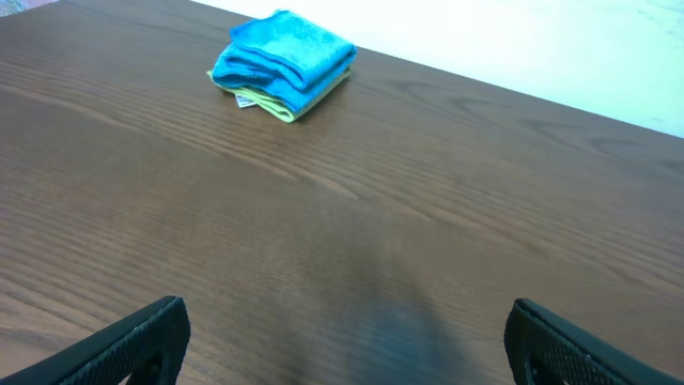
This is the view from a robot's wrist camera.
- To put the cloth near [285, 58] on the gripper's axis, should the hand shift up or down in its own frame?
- Up.
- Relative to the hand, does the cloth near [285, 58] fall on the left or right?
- Left.
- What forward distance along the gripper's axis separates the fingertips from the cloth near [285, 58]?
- Roughly 12.0 inches.
